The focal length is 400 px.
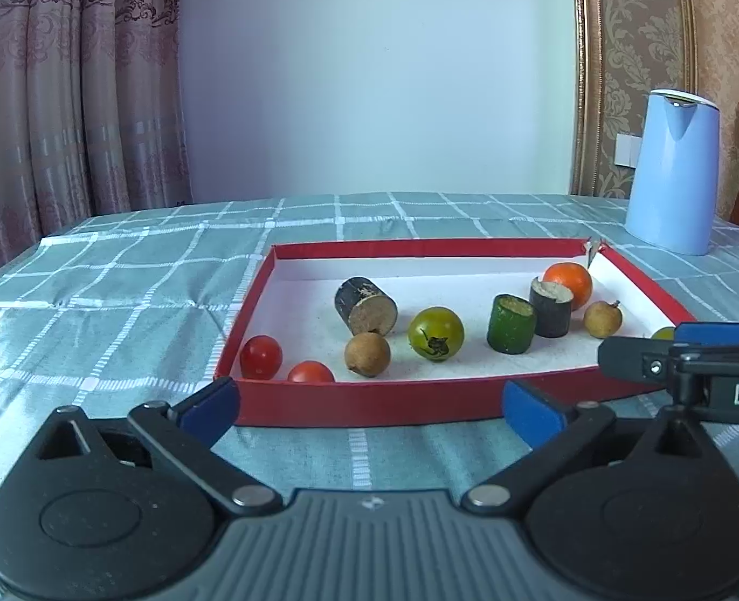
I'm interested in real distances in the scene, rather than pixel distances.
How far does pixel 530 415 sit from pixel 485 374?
13.3 cm

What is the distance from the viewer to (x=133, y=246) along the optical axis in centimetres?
44.5

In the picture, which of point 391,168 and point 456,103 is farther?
point 391,168

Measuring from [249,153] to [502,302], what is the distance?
113.2cm

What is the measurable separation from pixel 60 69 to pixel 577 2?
1.271 meters

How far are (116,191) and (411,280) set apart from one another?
2.970ft

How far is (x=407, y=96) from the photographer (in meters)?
1.034

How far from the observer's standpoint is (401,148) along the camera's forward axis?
110.6 cm

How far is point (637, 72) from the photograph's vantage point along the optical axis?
771 mm

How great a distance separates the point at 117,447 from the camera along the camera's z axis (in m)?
0.081

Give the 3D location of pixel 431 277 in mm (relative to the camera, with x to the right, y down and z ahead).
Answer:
(55, -21, 357)

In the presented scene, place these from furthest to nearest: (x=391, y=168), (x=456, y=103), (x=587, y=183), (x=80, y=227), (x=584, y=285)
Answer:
(x=391, y=168) > (x=456, y=103) > (x=587, y=183) > (x=80, y=227) > (x=584, y=285)

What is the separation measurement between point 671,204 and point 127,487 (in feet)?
2.021

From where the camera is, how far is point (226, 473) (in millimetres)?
67

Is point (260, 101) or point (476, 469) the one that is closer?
point (476, 469)

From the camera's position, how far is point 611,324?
0.254 metres

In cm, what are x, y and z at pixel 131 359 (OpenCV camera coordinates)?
(-16.6, 4.3, 24.4)

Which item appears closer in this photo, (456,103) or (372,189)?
(456,103)

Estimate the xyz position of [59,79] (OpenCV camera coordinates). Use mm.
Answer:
(-695, -480, 586)

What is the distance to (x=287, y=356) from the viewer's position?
0.833 feet

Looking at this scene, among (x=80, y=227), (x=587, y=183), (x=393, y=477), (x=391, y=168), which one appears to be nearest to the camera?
(x=393, y=477)

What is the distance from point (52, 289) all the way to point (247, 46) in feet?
3.349

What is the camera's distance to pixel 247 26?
0.979m
